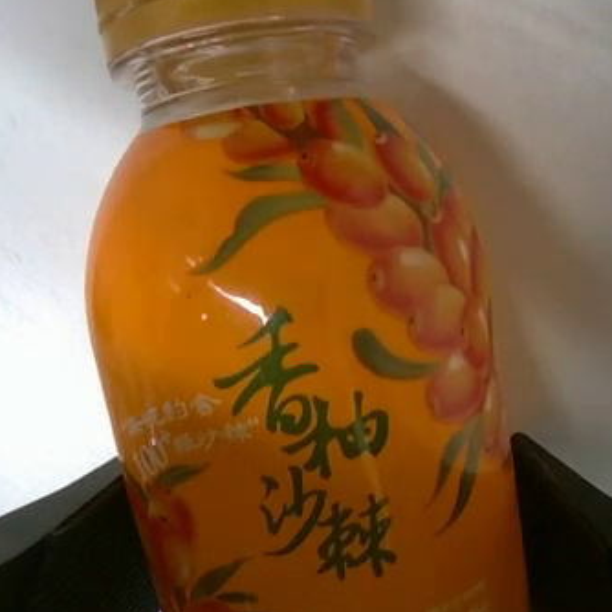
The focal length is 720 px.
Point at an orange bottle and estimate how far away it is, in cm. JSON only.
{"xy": [288, 294], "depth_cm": 9.2}
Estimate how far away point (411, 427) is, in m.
0.098
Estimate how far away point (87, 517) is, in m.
0.100
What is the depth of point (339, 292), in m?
0.093
